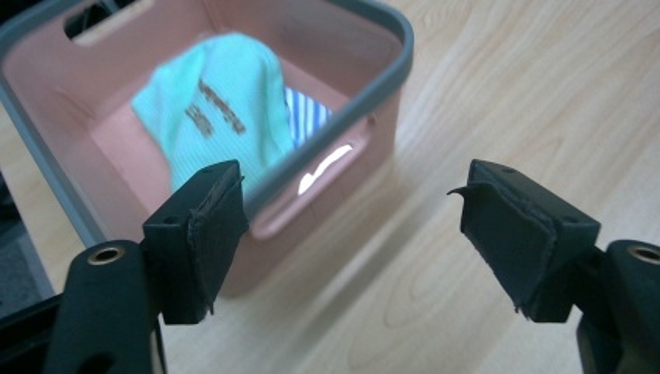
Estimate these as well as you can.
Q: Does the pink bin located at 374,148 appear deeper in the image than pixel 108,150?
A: nope
